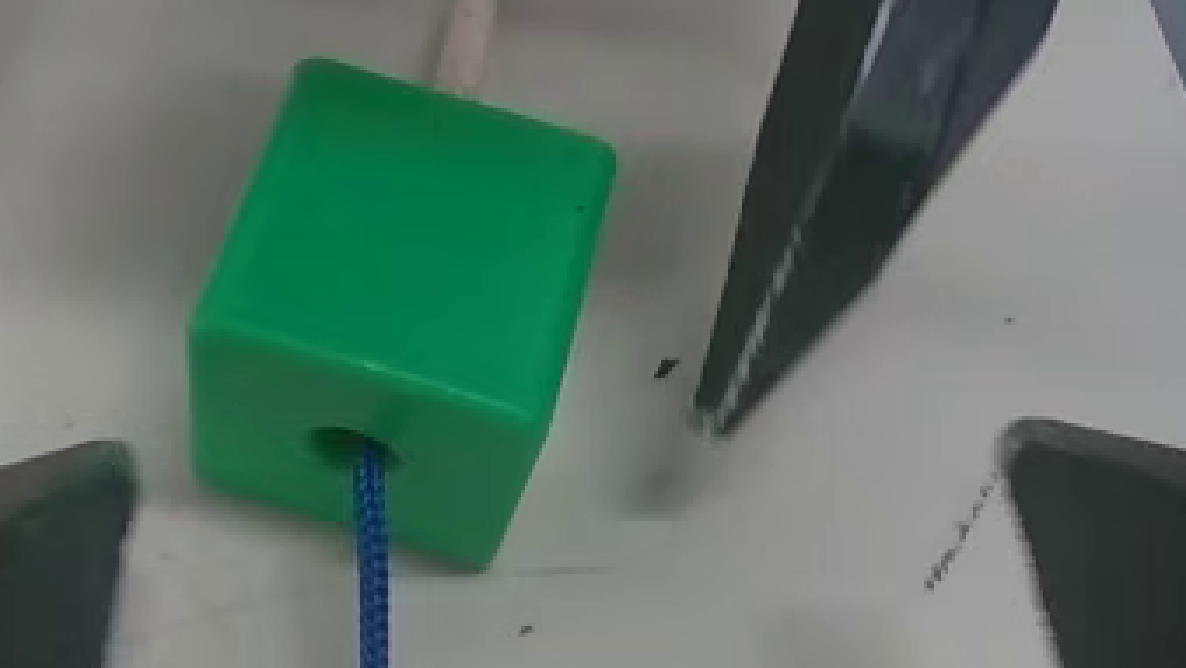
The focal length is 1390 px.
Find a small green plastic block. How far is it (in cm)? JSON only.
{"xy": [397, 285], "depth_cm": 10.8}
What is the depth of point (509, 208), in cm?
11.4
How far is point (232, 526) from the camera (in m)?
0.123
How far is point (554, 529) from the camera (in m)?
0.128
